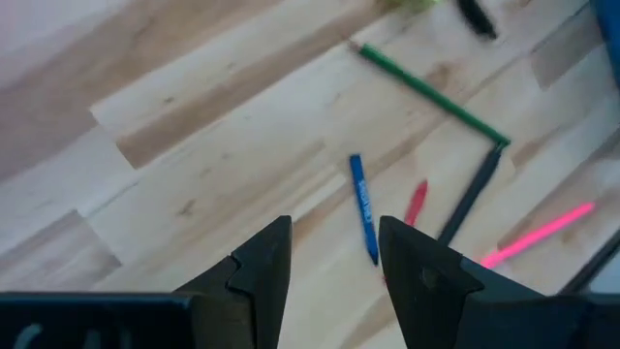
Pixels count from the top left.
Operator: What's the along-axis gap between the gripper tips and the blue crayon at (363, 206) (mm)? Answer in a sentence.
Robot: The approach-axis offset between the TCP and the blue crayon at (363, 206) is 124 mm.
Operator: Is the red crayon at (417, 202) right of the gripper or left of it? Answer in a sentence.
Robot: With the gripper as reference, the red crayon at (417, 202) sits to the right.
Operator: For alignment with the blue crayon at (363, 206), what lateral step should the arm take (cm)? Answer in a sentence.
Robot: Lining my fingers up with the blue crayon at (363, 206) takes a sideways move of 2.9 cm to the right.
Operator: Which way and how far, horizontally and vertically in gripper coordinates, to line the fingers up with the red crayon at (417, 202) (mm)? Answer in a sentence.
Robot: To line the gripper up with the red crayon at (417, 202) in its own frame, it should move 76 mm to the right and 52 mm down.
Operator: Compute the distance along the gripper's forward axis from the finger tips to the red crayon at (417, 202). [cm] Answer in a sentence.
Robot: Along the tool axis, the red crayon at (417, 202) sits beyond the tool tip by 14.0 cm.
